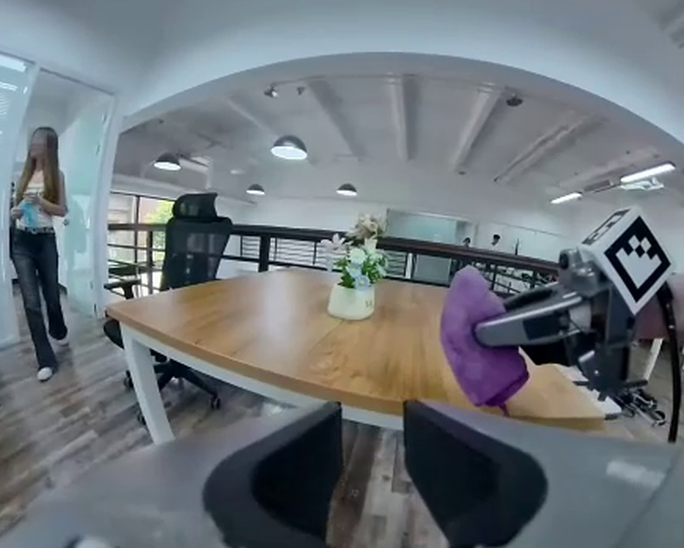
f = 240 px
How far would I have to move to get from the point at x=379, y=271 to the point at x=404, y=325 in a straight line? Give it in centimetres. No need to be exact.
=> About 15 centimeters
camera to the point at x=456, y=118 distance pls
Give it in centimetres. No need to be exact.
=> About 362 centimeters
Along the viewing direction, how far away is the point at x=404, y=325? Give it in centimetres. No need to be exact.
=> About 57 centimeters
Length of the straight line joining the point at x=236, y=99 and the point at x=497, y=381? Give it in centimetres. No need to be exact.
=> About 498 centimeters
